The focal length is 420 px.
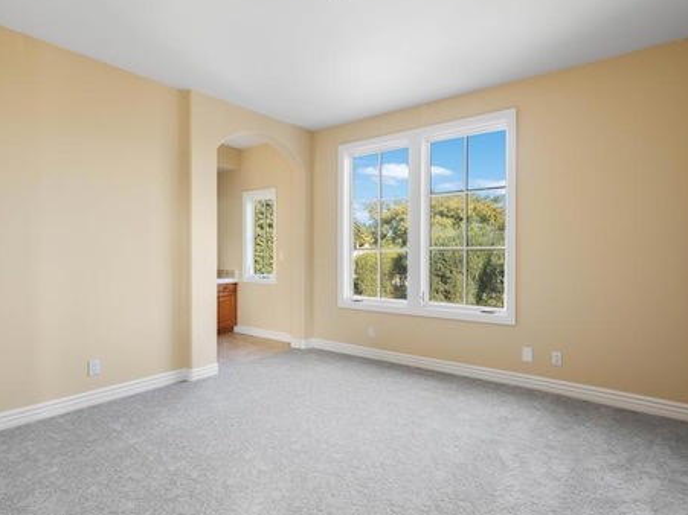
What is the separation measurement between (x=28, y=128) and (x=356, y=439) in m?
3.16

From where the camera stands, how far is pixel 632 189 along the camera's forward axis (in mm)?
3053

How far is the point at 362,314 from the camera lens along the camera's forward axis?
4.82 meters

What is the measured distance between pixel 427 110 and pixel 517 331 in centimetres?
236

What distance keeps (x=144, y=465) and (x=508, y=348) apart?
9.66ft

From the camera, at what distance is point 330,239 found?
201 inches

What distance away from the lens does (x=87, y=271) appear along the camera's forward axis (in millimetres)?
3431

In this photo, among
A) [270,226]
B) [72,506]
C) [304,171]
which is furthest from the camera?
[270,226]

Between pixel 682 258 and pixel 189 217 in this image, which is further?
pixel 189 217

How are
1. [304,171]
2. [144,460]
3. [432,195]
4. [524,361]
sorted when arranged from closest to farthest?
[144,460] → [524,361] → [432,195] → [304,171]

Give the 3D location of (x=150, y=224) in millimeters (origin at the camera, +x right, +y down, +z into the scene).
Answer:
(-1728, -297, 3837)

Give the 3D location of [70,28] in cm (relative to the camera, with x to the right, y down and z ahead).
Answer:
(-186, -157, 294)

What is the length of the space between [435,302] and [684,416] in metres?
2.15

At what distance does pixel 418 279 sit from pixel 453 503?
2565 millimetres

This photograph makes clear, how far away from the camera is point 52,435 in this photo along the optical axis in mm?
2859

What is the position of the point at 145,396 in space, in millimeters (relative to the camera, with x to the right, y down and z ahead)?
(-1650, 1167, 3595)

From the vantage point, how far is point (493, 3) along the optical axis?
2523 mm

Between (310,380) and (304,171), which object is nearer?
(310,380)

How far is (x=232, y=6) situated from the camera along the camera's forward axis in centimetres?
265

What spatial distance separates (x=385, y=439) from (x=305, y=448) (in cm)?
51

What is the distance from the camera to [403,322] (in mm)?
4469

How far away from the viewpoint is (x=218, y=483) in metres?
2.22

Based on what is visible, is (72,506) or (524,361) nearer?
(72,506)
